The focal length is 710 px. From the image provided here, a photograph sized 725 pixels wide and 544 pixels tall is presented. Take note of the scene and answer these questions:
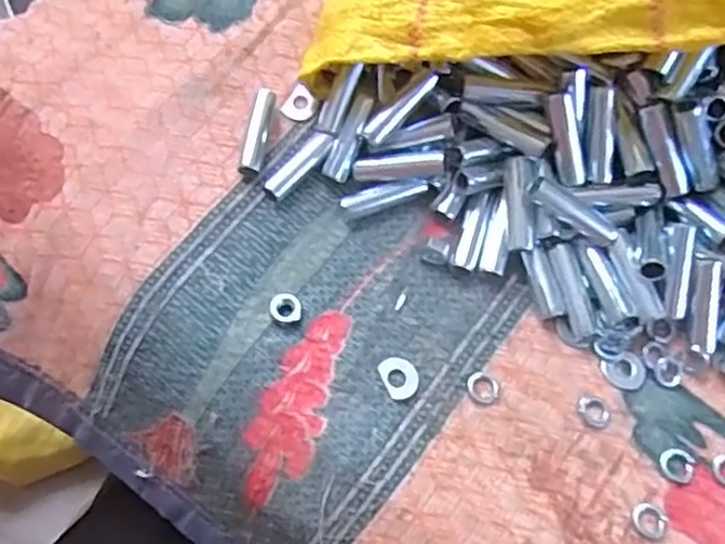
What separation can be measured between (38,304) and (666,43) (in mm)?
291

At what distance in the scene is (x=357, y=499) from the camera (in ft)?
0.968

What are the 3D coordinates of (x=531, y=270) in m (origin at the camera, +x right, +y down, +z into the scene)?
(0.076, -0.001, 0.329)

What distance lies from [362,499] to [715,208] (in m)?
0.200

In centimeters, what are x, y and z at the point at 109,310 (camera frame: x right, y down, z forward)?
(-11.4, 1.7, 31.0)

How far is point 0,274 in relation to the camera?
322 mm

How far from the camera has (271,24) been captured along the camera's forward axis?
0.351m

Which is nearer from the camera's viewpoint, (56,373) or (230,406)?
(230,406)

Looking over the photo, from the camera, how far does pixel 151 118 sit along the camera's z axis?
0.327 metres

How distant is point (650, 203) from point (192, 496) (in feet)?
0.825

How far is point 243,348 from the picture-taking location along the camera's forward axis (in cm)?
30.6

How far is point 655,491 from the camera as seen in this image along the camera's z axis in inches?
12.17

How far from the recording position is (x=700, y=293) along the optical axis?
0.321 metres

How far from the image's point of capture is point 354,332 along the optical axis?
1.034 ft

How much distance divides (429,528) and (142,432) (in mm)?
139

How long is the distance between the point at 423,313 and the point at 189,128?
140 mm

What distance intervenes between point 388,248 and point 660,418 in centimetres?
14.0

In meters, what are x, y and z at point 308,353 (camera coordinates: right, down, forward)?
(-0.024, 0.035, 0.308)

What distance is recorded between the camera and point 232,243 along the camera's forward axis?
1.047 ft
